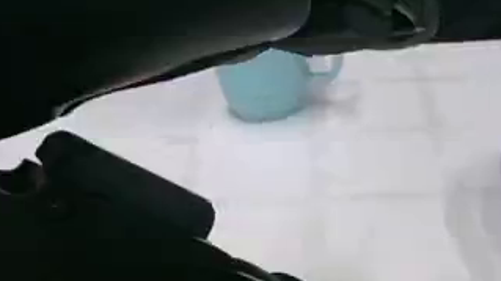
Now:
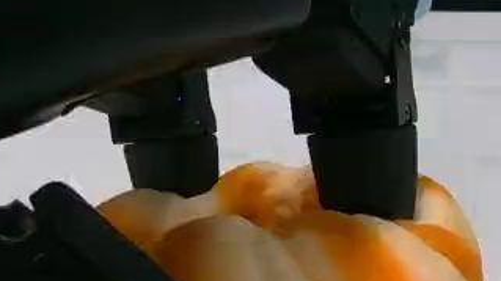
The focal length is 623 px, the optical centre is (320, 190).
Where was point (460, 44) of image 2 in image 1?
[370, 83]
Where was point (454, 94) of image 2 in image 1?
[363, 135]
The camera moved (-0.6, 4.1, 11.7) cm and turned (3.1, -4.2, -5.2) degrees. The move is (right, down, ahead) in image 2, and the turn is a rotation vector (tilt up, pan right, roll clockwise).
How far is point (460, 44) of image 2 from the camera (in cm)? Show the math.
Match in image 1: (370, 83)
Lens distortion: small
Corrected for the turn = (370, 83) rotated by (-3.1, 4.2, 5.2) degrees = (424, 124)
Disparity in y = 124 - 44 = 80 px
Pixels from centre = 124 - 190 = -66 px
Depth = (focal length * move down - pixels from centre * move ahead) / disparity = (623 * 4.1 - (-66) * 11.7) / 80 = (2554.3 - (-772.2)) / 80 = 3326.5 / 80 = 41.6 cm
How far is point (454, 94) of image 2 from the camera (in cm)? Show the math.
Match in image 1: (363, 135)
Lens distortion: small
Corrected for the turn = (363, 135) rotated by (-3.1, 4.2, 5.2) degrees = (412, 175)
Disparity in y = 175 - 94 = 81 px
Pixels from centre = 175 - 190 = -15 px
Depth = (focal length * move down - pixels from centre * move ahead) / disparity = (623 * 4.1 - (-15) * 11.7) / 81 = (2554.3 - (-175.5)) / 81 = 2729.8 / 81 = 33.7 cm
